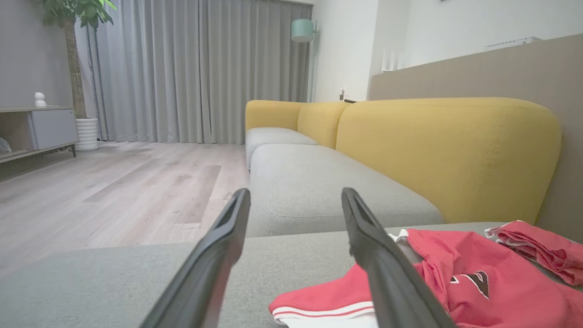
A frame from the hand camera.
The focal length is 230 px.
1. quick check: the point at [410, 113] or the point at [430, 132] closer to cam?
point at [430, 132]
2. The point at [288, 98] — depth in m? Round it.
3.63
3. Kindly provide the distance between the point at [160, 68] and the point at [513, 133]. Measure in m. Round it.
3.71
